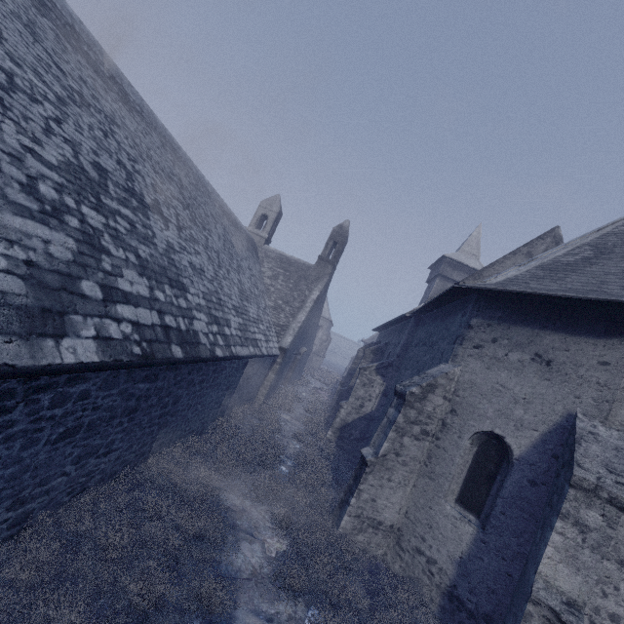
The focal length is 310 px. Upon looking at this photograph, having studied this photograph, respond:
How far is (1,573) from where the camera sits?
353 centimetres

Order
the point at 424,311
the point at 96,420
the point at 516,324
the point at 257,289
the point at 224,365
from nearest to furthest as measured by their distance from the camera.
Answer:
1. the point at 96,420
2. the point at 516,324
3. the point at 224,365
4. the point at 424,311
5. the point at 257,289

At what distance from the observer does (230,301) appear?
10797mm

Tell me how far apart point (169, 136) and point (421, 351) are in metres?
12.6

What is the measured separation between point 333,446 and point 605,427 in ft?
32.4

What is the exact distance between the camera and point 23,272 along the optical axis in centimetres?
344

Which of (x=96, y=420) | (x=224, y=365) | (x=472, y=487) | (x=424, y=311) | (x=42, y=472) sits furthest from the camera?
(x=424, y=311)

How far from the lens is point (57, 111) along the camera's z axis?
550cm

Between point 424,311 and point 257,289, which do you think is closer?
point 424,311

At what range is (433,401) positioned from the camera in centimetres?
788

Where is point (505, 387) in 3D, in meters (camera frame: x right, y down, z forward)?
(4.43, 1.73, 7.14)

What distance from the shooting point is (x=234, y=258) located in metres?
14.1

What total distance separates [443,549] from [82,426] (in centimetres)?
748

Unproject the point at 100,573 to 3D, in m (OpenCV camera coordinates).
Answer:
(-2.77, 3.43, 4.09)

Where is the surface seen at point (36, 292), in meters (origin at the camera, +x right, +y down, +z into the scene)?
(-3.08, -0.22, 3.49)

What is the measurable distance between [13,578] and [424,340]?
11.7m

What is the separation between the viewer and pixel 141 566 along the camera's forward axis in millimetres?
4410

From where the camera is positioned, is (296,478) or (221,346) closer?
(221,346)

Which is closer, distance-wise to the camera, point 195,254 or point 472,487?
point 472,487

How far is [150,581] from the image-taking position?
423 cm

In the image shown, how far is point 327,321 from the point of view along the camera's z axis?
149ft

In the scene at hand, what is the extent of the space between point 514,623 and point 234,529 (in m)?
5.06

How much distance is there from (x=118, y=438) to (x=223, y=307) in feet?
16.3
